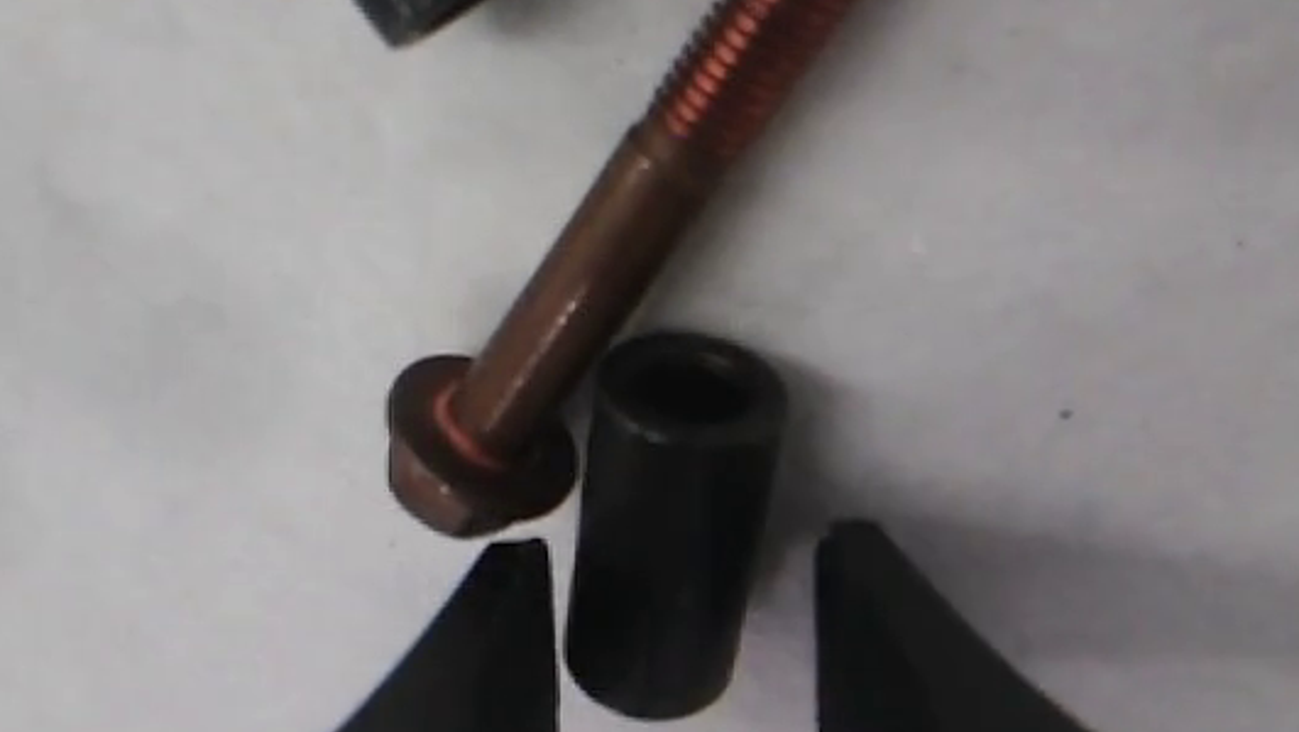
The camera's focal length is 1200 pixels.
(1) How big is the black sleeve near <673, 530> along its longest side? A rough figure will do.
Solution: 4 centimeters
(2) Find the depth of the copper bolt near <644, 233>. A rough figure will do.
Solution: 10 centimeters
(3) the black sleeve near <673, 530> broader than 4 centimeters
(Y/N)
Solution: N
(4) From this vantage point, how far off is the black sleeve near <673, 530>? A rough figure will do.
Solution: 10 centimeters
